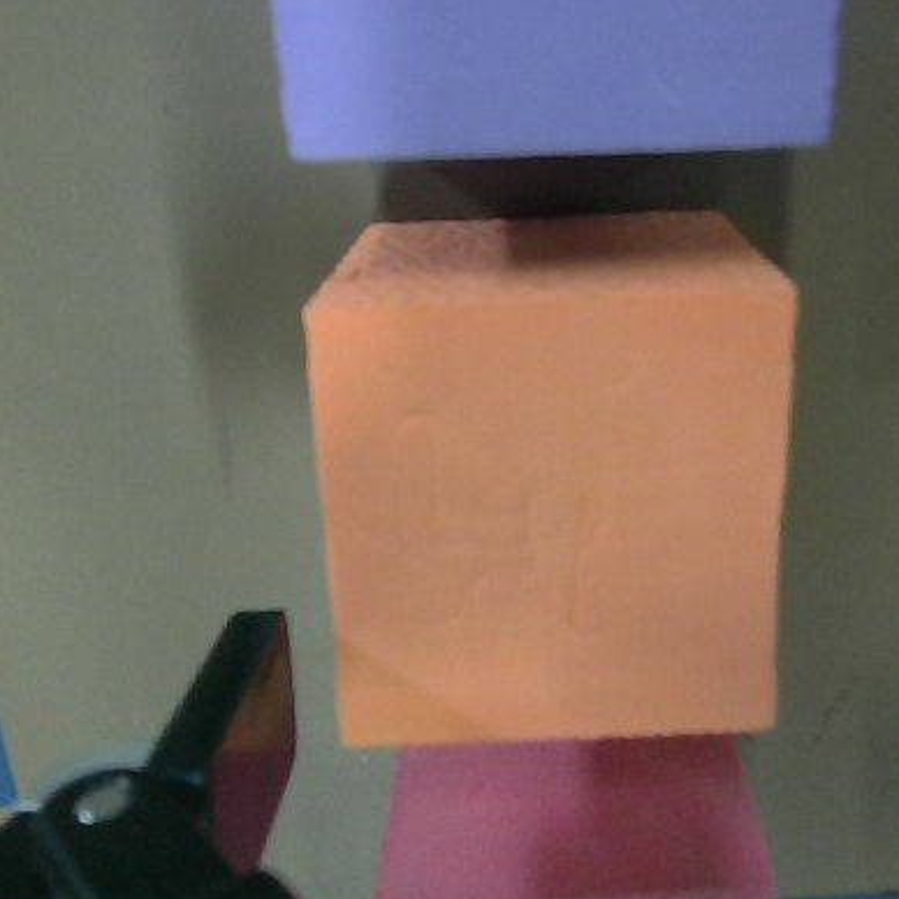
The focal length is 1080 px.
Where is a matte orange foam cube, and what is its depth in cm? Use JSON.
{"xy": [552, 402], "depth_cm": 12.8}
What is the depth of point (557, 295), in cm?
12.6
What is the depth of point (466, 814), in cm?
17.2
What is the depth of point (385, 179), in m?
0.182
